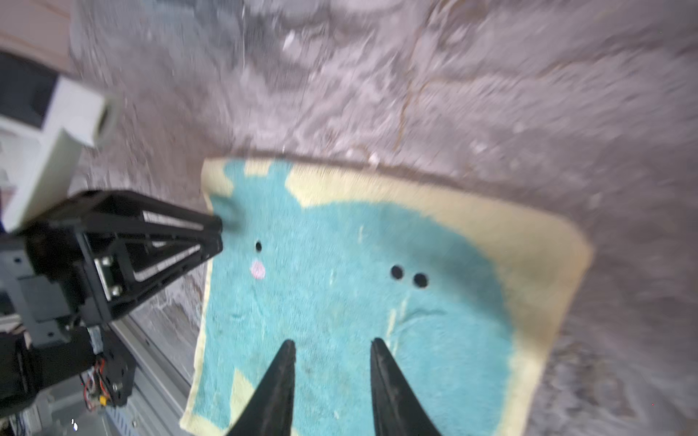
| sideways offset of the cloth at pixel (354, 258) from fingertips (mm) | right 17 |
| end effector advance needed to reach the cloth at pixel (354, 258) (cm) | 7.3 |
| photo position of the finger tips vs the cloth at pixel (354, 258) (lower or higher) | lower |
